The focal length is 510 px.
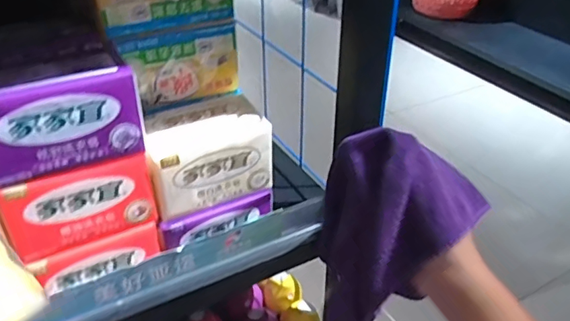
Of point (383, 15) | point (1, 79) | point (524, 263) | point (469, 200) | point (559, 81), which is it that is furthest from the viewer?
point (559, 81)

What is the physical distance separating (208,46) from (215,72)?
0.029m

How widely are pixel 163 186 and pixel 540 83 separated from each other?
1.862 metres

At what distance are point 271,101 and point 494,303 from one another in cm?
41.4

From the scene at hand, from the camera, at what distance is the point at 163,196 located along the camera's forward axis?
0.404 m

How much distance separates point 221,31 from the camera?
0.428m

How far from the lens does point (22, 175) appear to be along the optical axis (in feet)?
1.117

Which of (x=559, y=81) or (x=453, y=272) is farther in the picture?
(x=559, y=81)

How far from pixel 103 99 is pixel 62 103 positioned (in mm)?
25

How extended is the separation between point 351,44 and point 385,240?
0.546ft

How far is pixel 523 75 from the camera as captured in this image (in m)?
1.889

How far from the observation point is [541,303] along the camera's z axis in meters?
1.520

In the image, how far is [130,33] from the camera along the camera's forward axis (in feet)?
1.314

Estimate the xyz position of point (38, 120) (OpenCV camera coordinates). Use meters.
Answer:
(-0.156, -0.026, 0.327)

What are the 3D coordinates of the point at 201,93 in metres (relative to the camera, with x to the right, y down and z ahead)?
(-0.074, -0.060, 0.453)

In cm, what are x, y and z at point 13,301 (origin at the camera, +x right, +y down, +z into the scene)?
(-9.1, 4.7, 17.3)

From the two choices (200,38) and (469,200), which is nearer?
(469,200)

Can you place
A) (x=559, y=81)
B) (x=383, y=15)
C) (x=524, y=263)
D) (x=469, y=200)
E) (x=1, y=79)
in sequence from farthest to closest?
(x=559, y=81) > (x=524, y=263) > (x=383, y=15) > (x=469, y=200) > (x=1, y=79)

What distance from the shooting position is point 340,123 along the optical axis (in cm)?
46.6

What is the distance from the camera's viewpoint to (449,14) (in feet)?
7.340

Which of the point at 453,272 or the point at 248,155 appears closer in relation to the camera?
the point at 453,272

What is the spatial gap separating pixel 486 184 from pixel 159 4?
124.3 centimetres

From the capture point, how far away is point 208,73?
45.0 cm
